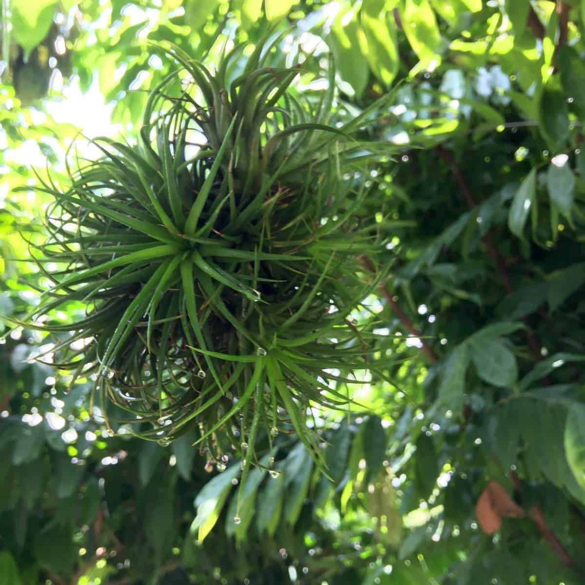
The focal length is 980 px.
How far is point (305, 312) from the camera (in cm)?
73.4
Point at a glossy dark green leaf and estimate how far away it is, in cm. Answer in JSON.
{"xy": [296, 482], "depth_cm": 104.2}
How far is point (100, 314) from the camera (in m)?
0.720
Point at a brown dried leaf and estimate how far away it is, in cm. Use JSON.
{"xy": [495, 508], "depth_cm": 102.8}
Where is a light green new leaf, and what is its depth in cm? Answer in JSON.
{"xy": [349, 53], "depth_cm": 84.8}
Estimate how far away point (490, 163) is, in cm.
120.1
